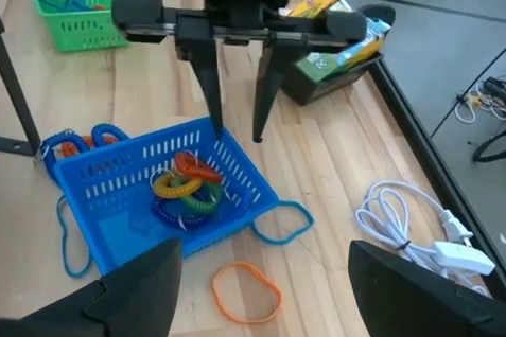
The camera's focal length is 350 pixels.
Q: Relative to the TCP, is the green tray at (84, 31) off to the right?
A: no
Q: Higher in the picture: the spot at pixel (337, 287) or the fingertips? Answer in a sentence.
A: In the picture, the fingertips appear higher than the spot at pixel (337, 287).
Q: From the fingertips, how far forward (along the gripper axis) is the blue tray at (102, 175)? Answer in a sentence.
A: Looking down the gripper's axis, the fingertips are behind the blue tray at (102, 175) by 190 mm.
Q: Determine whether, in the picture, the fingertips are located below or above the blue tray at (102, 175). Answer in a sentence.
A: The fingertips appear below the blue tray at (102, 175) in the picture.
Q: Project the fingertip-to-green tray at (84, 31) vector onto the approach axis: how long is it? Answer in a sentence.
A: In the gripper's forward direction, the gap from the tips to the green tray at (84, 31) measures 348 mm.
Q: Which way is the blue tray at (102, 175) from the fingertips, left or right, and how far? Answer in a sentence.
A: In the left-right direction, the blue tray at (102, 175) is displaced from the claw by 131 mm left.
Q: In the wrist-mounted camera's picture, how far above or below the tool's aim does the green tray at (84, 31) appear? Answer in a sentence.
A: The tool-frame vertical offset from the gripper line to the green tray at (84, 31) comes out to 92 mm up.
